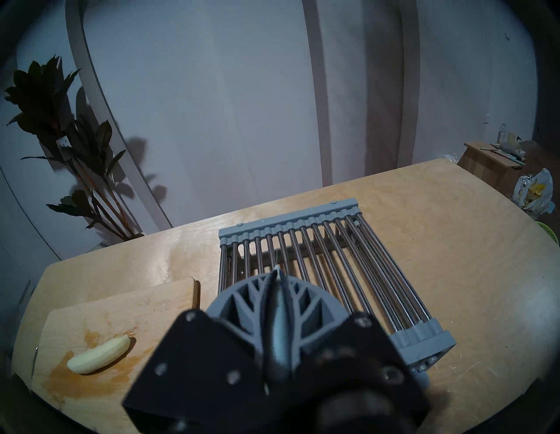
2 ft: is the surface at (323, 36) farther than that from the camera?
Yes

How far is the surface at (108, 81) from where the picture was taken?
Approx. 4 ft

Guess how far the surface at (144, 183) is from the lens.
Approx. 5 ft

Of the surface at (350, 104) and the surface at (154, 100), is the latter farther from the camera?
No

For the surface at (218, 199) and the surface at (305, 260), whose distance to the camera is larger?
The surface at (218, 199)

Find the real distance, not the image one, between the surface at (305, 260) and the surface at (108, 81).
Approx. 5 ft

